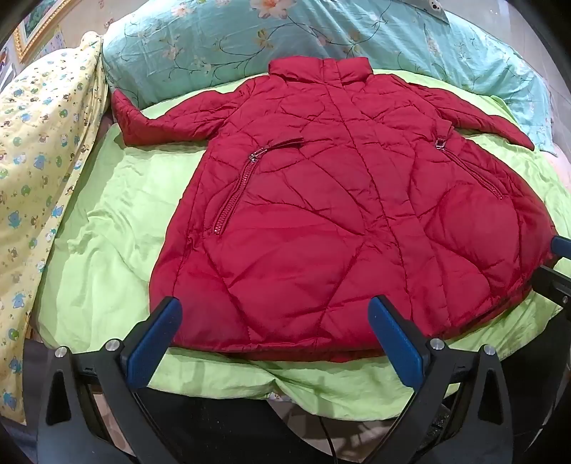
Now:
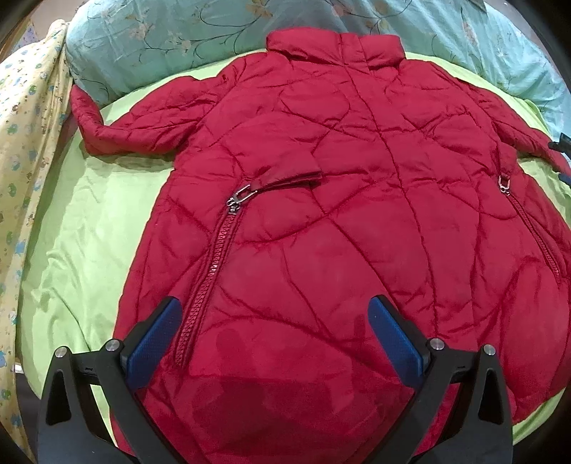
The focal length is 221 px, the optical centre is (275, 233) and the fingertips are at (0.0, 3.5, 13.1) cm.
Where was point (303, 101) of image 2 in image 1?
[295, 106]
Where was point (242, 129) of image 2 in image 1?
[255, 123]
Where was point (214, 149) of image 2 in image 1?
[238, 134]
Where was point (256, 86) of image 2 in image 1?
[264, 98]
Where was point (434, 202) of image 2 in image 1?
[377, 154]
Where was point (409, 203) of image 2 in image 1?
[359, 154]
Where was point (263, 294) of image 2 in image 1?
[272, 193]
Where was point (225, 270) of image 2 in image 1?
[249, 184]
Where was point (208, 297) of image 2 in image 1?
[239, 197]
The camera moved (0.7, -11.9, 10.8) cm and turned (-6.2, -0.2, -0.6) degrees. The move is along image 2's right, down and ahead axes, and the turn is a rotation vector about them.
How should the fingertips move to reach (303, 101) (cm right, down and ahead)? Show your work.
Same point in image 1: (295, 106)
Lens distortion: too large to triangulate
Estimated depth ~ 22.8 cm
Right of the camera ~ 3.4 cm
Down from the camera ~ -15.8 cm
Offset = (right, down, depth) - fingertips = (3.4, -15.8, 22.8) - (0.0, 3.5, 13.1) = (3.4, -19.3, 9.7) cm
Would closing now pinch that exact spot? no
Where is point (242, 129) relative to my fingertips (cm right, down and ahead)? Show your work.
Same point in image 1: (255, 123)
Lens distortion: too large to triangulate
Estimated depth ~ 22.3 cm
Right of the camera ~ -3.6 cm
Down from the camera ~ -11.5 cm
Offset = (right, down, depth) - fingertips = (-3.6, -11.5, 22.3) - (0.0, 3.5, 13.1) = (-3.6, -15.0, 9.2) cm
Would closing now pinch that exact spot? no
